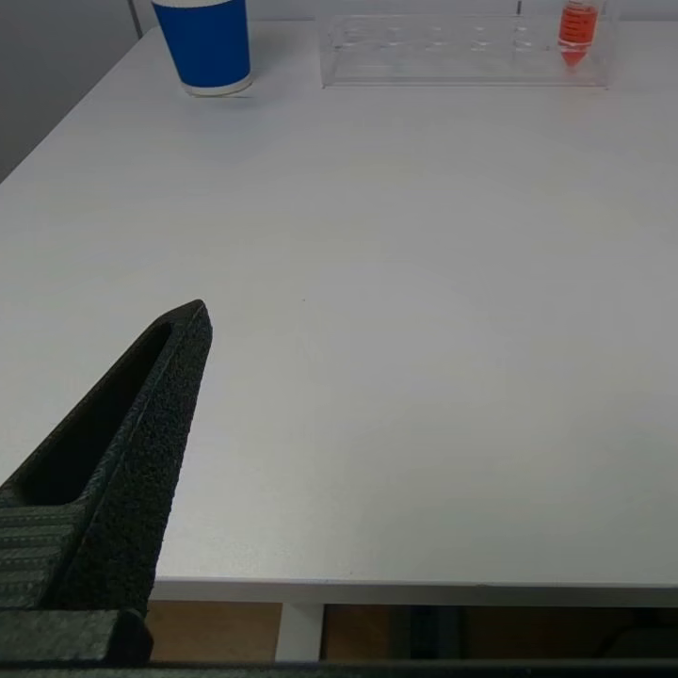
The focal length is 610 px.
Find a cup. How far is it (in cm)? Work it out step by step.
Pixel: (208, 43)
Endpoints: (168, 48), (250, 48)
Size in the image = 250 - 168 = 82 px
Real size ≈ 6.4 cm
Depth = focal length × real size / size in the image = 610 × 6.4 / 82 = 47.6 cm
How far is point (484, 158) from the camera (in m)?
0.429
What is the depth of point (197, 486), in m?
0.239
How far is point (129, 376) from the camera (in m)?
0.097
